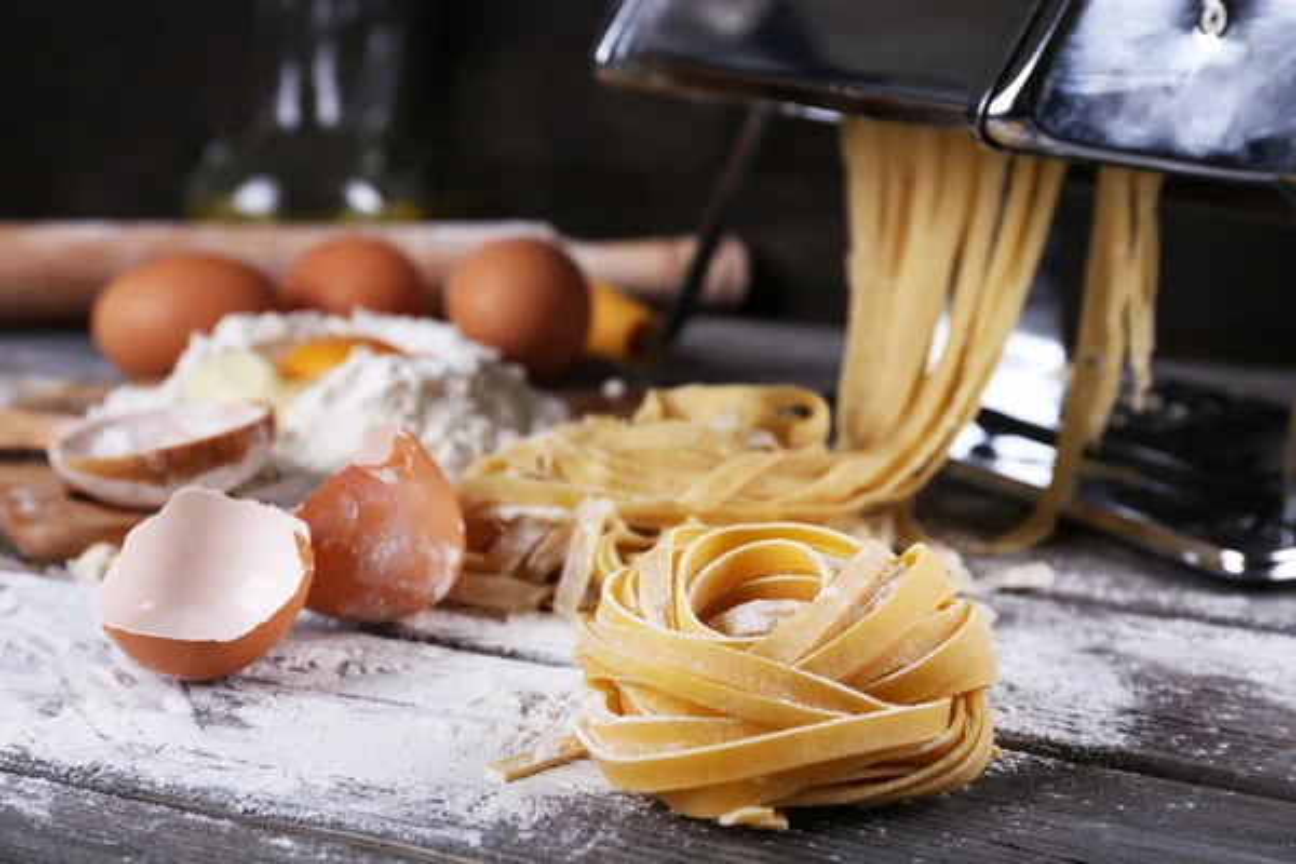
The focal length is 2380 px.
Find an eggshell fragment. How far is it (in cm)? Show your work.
Position in the image: (165, 452)
Opposite edges: (52, 465), (273, 437)
Size in the image = √((273 − 52)² + (465 − 437)²) = 223 px
Real size ≈ 5.4 cm
Distance from the camera = focal length × real size / size in the image = 2380 × 5.4 / 223 = 57.6 cm
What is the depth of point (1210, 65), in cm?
51.1
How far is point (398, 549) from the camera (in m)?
0.519
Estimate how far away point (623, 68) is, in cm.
63.6
